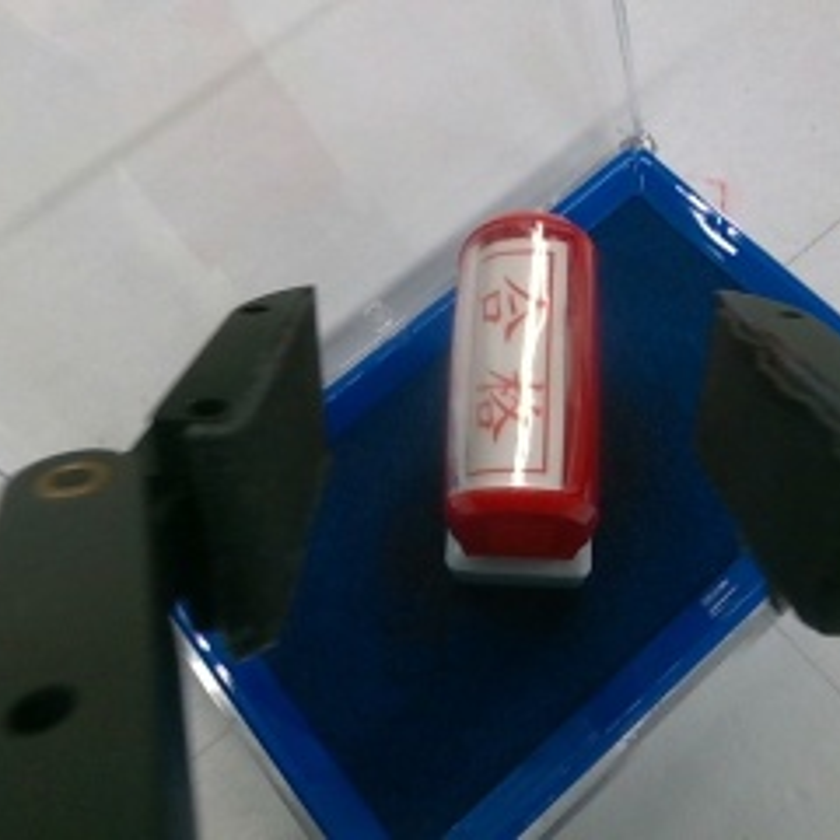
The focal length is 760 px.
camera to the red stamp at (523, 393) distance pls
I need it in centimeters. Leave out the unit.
10.3
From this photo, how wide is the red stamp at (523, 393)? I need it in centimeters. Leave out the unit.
2.1
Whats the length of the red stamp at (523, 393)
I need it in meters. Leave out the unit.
0.055
